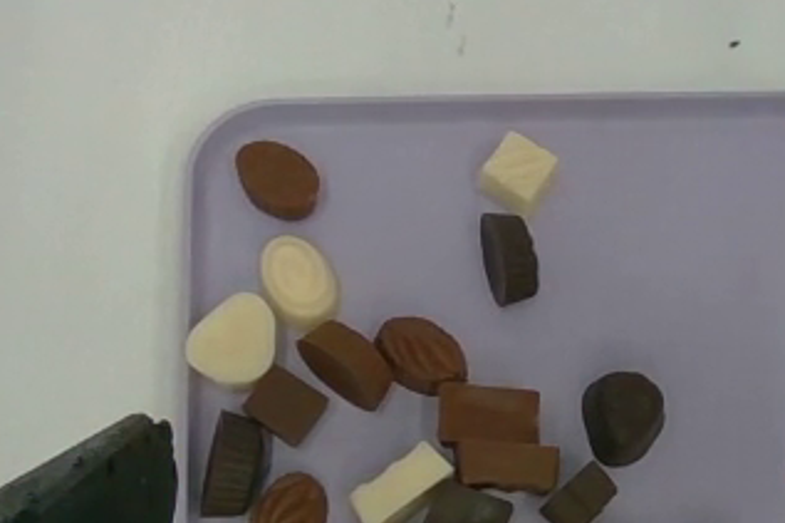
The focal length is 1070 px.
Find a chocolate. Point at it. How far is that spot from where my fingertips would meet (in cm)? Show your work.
Where the fingertips would meet: pixel (483, 433), depth ≈ 14.9 cm
Chocolate: pixel (506, 234), depth ≈ 40.5 cm
Ahead = object depth - fingertip depth = 40.5 - 14.9 = 25.6 cm
Right of the fingertips ≈ 0.5 cm
Down from the fingertips ≈ -4.3 cm
Distance = sqrt(ahead^2 + right^2 + down^2) = sqrt(25.6^2 + 0.5^2 + (-4.3)^2) = 26.0 cm
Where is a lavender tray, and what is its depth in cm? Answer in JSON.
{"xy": [754, 276], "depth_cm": 42.9}
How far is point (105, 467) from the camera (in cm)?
12.2
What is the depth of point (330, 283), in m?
0.396
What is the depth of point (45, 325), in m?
0.389
